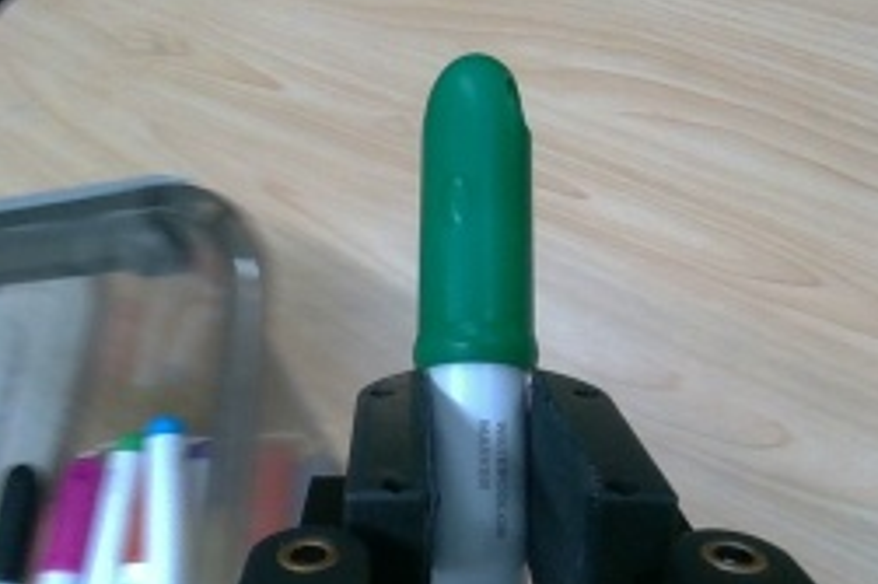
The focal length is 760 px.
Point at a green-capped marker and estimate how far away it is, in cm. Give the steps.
Position in the image: (477, 250)
Edge pixels: (422, 208), (531, 212)
Span in the image = sqrt((531 - 422)**2 + (212 - 208)**2) = 109 px
Real span ~ 1.6 cm
Depth = focal length * real span / span in the image = 760 * 1.6 / 109 = 11.2 cm
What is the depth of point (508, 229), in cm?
10.7
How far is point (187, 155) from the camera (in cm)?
39.4
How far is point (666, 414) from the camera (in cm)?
27.8
